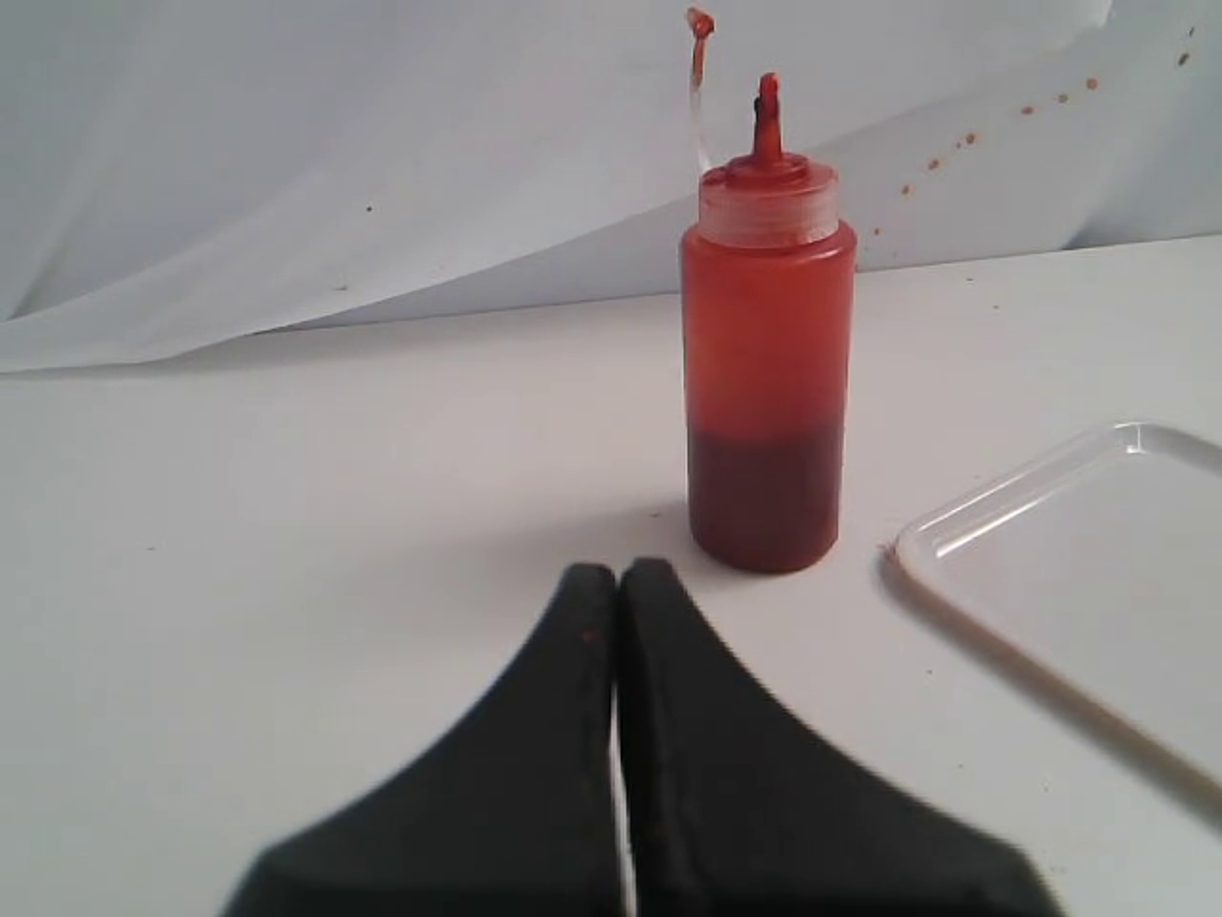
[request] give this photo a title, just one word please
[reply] splatter
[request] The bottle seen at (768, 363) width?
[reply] About 6.5 cm
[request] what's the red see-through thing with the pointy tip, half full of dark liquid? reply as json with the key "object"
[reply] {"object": "squeeze bottle"}
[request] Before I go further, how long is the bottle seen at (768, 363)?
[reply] About 20.0 cm
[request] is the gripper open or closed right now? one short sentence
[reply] the gripper is closed, with its fingertips together.
